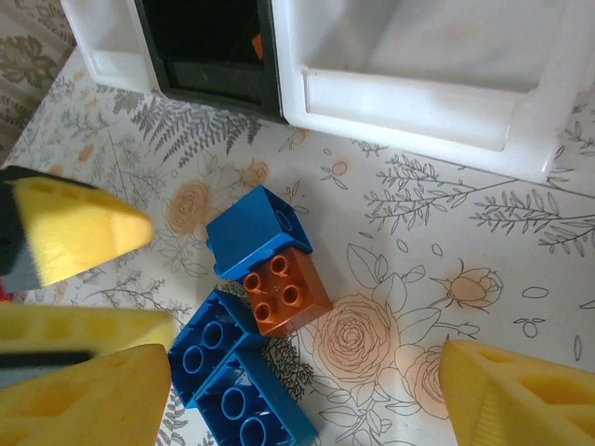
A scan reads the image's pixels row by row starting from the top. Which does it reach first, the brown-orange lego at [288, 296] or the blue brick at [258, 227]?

the blue brick

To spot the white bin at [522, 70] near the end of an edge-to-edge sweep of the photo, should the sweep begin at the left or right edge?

left

